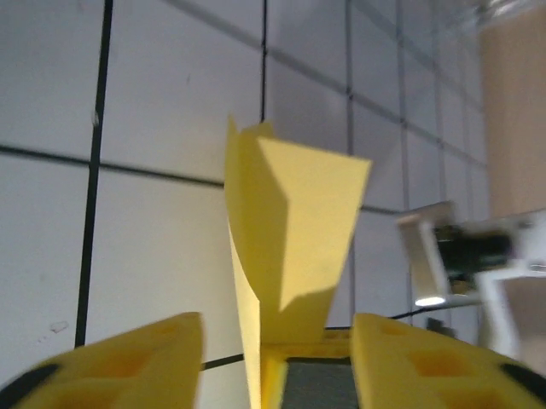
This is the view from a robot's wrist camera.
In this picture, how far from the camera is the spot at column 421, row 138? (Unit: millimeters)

394 millimeters

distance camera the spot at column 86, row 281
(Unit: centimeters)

15 centimeters

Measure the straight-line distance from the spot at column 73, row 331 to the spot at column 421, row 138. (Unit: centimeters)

39 centimeters

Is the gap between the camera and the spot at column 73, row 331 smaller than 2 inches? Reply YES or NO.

NO

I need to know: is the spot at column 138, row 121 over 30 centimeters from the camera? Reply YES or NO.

NO

